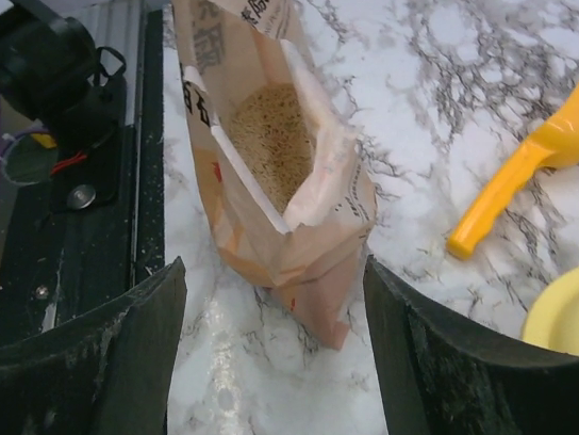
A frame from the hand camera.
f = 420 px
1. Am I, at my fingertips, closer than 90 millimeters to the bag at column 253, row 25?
nope
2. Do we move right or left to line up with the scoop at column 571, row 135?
right
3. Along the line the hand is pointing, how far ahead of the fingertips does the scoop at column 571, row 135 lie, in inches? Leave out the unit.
7.0
